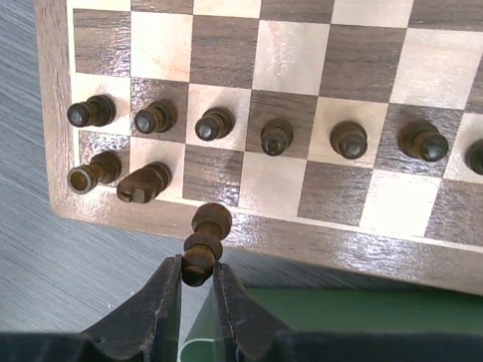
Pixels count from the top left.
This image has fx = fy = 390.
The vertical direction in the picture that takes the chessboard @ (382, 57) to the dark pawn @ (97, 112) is down.
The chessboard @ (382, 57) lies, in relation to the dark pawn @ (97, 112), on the right side of it in the image.
